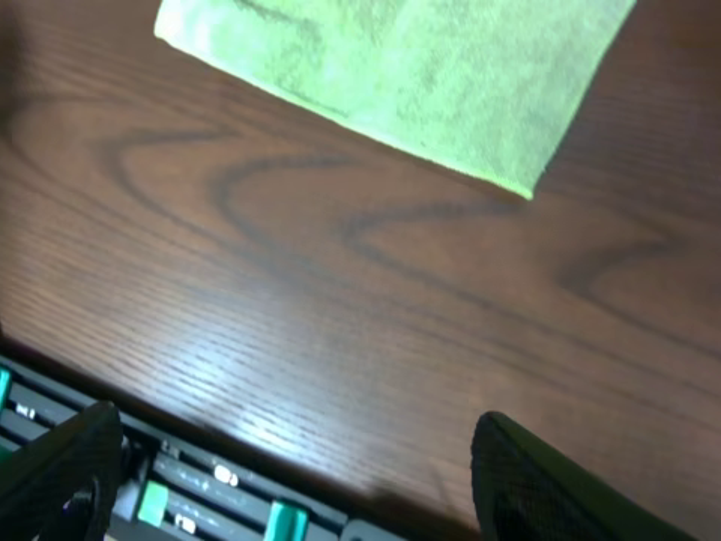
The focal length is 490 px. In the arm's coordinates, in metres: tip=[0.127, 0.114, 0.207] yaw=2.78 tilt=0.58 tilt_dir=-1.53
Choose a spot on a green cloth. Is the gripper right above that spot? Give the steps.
Green cloth: at (452, 77)
Spot straight below the gripper: (384, 360)
Gap right in the image ~ 0.044 m
Gap up in the image ~ 0.178 m
Image right, in the arm's axes = (cos(yaw), sin(yaw)) = (cos(2.78), sin(2.78)) = (-0.935, 0.354)
Image up, in the arm's axes = (-sin(yaw), cos(yaw)) = (-0.354, -0.935)
Move = gap right * image right + gap up * image up = 0.044 * (-0.935, 0.354) + 0.178 * (-0.354, -0.935) = (-0.104, -0.151) m
Goal = tip + move = (0.127, 0.114) + (-0.104, -0.151) = (0.023, -0.037) m
Length of the move = sqrt((-0.104)**2 + (-0.151)**2) = 0.183 m
Lined up (within 0.02 m)? 0.183 >= 0.02, so no
